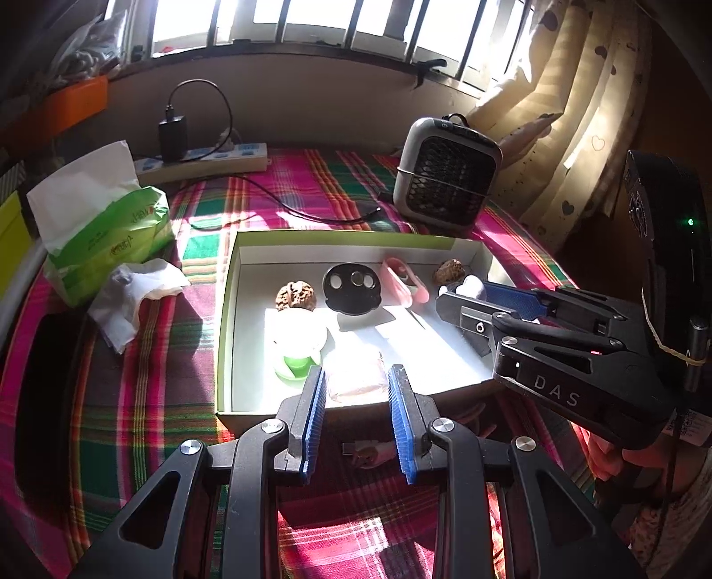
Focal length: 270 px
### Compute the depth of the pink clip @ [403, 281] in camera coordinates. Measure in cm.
About 22.8 cm.

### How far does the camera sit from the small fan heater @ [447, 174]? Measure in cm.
About 27.9 cm.

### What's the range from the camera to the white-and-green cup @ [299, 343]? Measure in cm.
About 14.8 cm.

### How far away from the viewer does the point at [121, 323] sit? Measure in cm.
About 14.8 cm.

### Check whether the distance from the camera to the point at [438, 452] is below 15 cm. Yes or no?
Yes.

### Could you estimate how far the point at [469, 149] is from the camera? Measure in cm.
About 25.2 cm.

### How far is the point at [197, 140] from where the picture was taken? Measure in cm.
About 41.3 cm.

